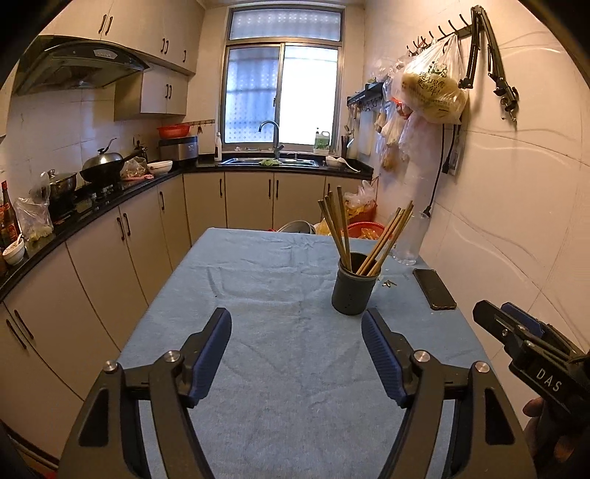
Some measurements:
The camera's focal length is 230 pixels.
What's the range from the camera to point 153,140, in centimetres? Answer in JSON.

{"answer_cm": 163.3}

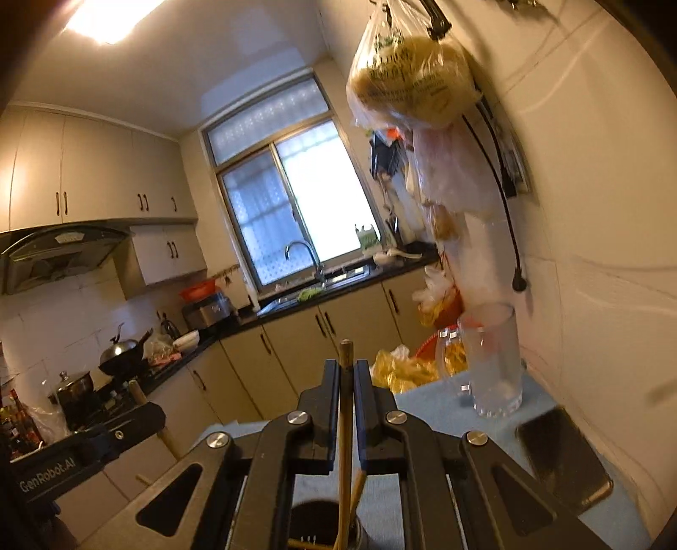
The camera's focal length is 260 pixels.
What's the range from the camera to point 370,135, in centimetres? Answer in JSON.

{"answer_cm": 103.7}

